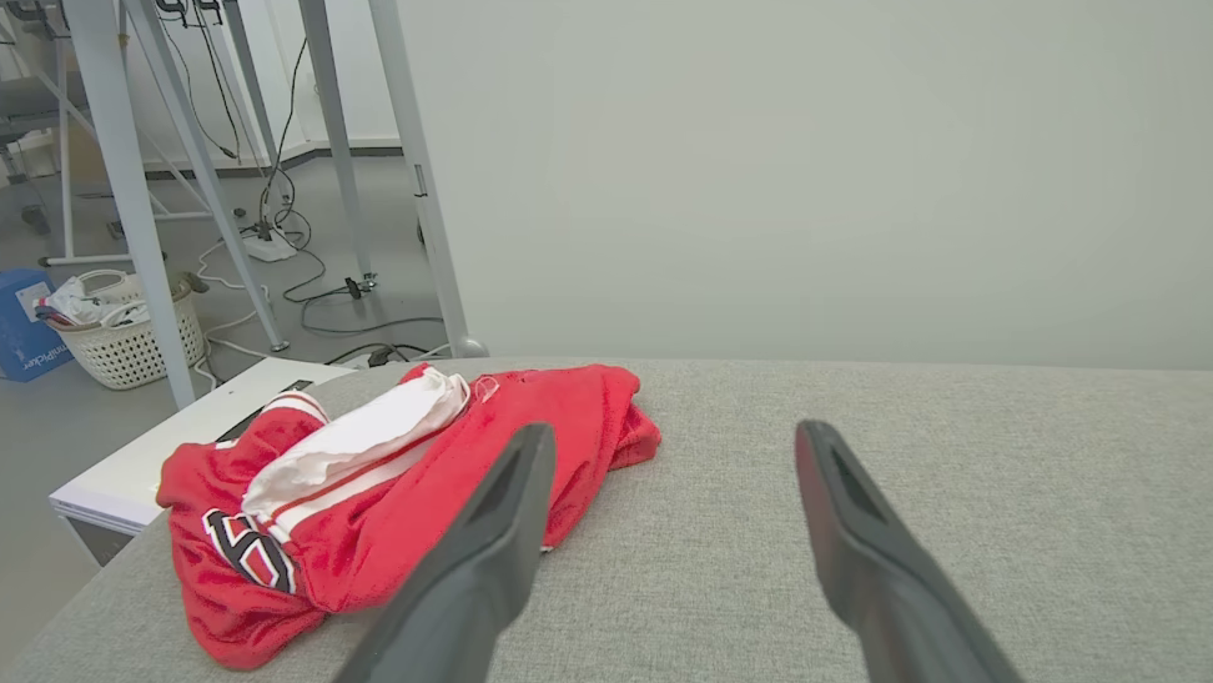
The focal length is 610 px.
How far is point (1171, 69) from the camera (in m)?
0.500
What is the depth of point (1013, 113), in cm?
53.8
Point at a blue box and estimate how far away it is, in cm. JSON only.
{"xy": [20, 347], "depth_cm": 119.1}
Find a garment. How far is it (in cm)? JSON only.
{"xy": [315, 506], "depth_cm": 26.6}
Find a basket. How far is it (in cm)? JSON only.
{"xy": [115, 350], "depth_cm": 113.0}
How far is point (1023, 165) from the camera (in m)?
0.559
